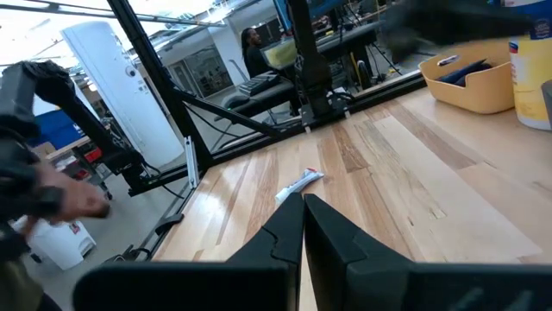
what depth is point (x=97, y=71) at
around 141.3in
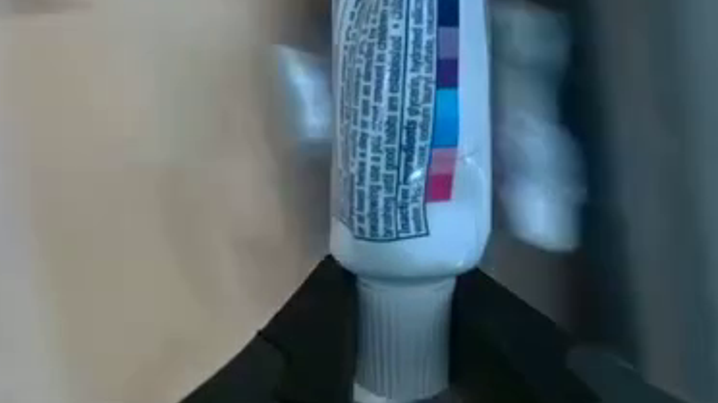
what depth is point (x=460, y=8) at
around 3.3in
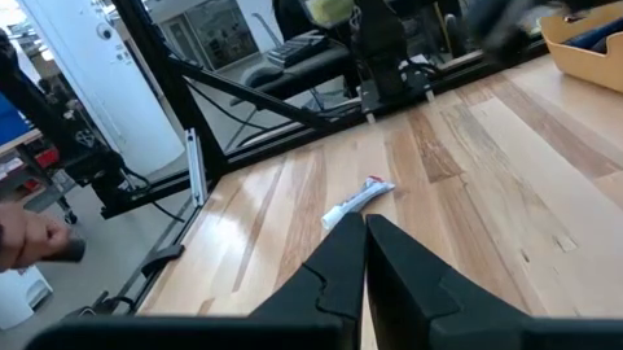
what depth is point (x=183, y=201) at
around 31.5in
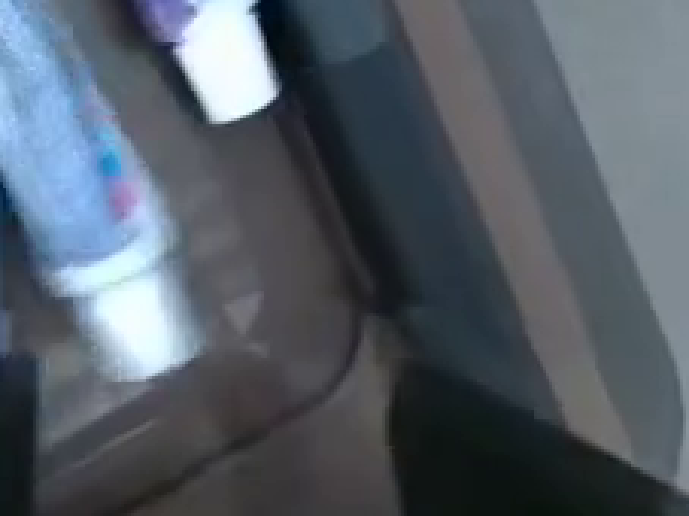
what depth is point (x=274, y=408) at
around 8.8in
